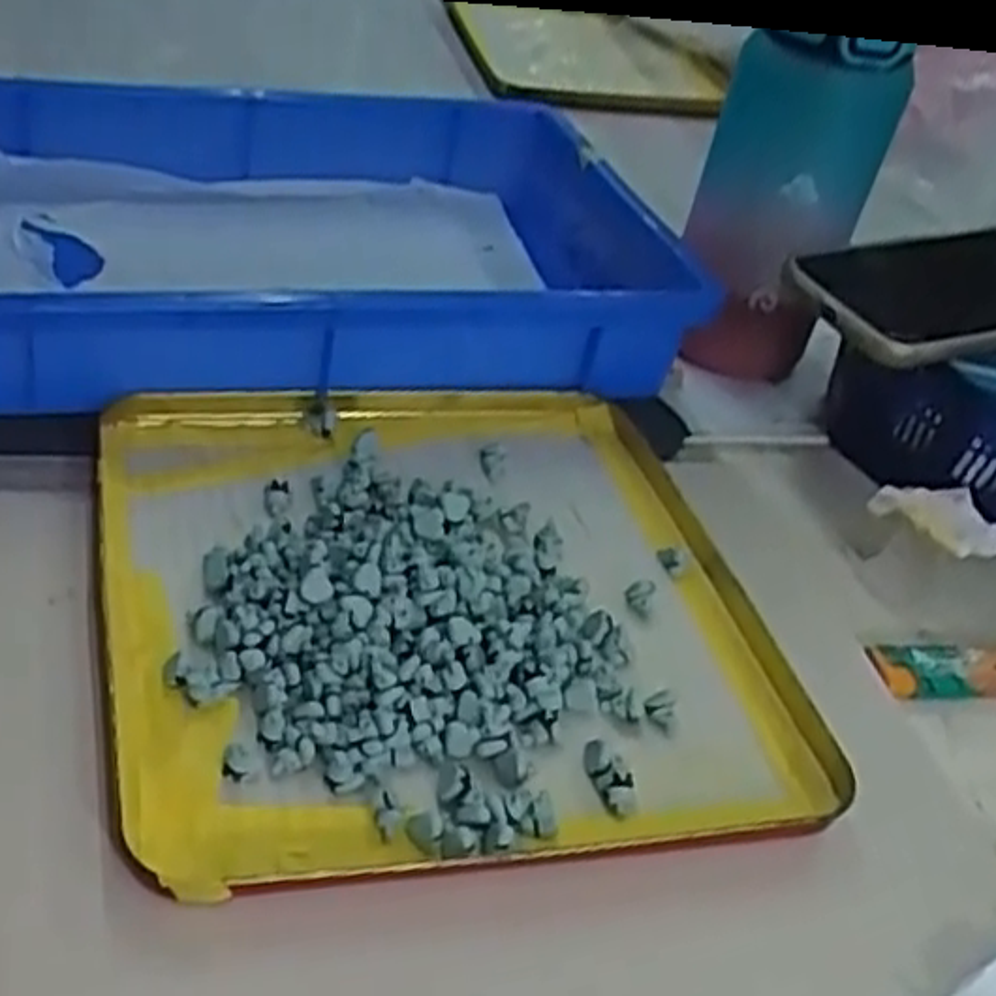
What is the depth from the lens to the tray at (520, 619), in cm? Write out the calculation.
Edges: (110, 749), (842, 753)
Actual span across the view ≈ 27.3 cm
Span in the image = √((842 − 110)² + (753 − 749)²) = 732 px
Focal length ≈ 1200 px
Depth = focal length × actual span / span in the image = 1200 × 27.3 / 732 = 44.8 cm
